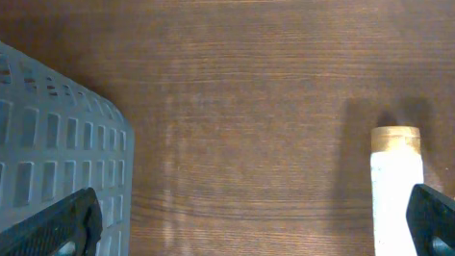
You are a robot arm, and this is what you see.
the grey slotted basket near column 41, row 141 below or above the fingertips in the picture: above
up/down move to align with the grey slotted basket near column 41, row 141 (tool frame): down 0.06 m
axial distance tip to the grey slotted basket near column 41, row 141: 0.11 m
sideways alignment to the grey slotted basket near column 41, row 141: left 0.15 m
